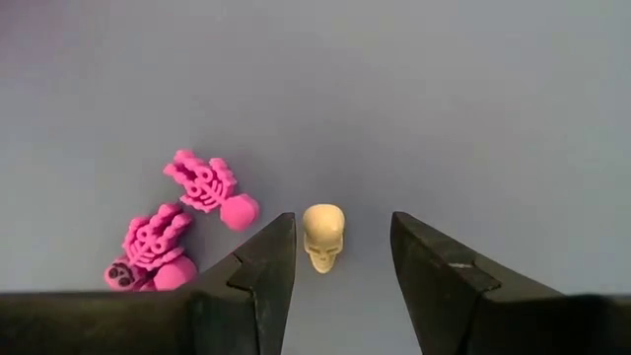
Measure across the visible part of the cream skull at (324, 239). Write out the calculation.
True size ≈ 1.4 cm
Edge pixels: (303, 239), (343, 239)
Size in pixels = 343 - 303 = 40 px
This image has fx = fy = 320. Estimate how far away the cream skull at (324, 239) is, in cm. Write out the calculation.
Distance = focal length × true size / size in pixels = 320 × 1.4 / 40 = 11.2 cm
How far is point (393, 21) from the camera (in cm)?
11.0
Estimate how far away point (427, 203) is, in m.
0.116
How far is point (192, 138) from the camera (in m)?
0.113
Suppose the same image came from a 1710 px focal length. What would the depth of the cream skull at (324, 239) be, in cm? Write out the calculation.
Distance = focal length × true size / size in pixels = 1710 × 1.4 / 40 = 59.9 cm
